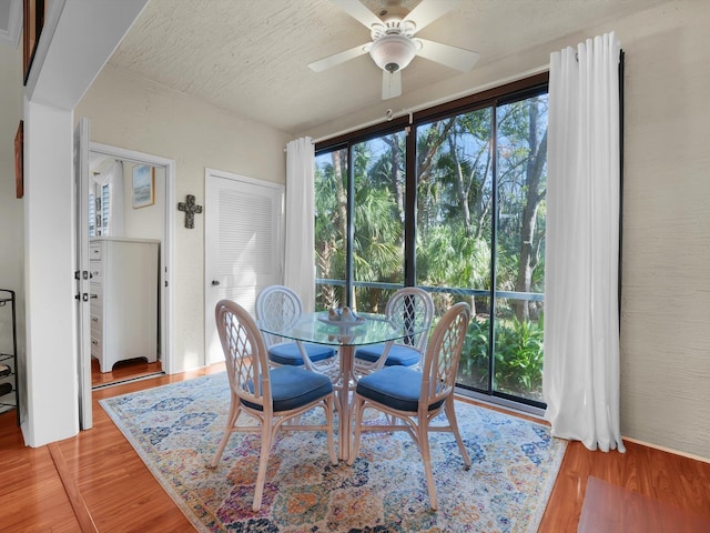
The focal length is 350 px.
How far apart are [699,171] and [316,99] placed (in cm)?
295

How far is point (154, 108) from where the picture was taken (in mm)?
3195

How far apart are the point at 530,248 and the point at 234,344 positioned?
7.25 feet

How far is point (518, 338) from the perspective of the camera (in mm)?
2760

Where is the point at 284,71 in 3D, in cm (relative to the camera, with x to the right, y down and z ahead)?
(-59, -162, 292)

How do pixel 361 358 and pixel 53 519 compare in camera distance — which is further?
pixel 361 358

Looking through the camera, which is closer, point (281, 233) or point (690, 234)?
point (690, 234)

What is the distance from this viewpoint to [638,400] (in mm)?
2197

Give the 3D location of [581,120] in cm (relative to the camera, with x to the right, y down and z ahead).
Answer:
(145, -93, 225)

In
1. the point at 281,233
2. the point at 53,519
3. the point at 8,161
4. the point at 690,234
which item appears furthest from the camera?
the point at 281,233

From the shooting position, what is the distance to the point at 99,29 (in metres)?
1.40

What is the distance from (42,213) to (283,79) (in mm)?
2043

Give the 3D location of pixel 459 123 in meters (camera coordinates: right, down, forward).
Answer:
(0.90, -1.22, 3.02)

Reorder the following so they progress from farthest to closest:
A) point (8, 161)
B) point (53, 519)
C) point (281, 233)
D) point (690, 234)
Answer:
point (281, 233) > point (8, 161) > point (690, 234) > point (53, 519)

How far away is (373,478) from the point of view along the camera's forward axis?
1805mm

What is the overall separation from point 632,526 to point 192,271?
3.62 metres

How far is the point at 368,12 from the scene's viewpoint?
178 centimetres

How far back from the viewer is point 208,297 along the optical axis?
3.63m

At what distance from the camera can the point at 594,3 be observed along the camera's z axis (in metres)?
2.12

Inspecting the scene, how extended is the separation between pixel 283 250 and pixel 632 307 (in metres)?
3.42

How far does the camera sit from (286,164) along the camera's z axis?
429 cm

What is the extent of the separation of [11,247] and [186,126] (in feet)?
5.68

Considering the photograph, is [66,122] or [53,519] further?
[66,122]
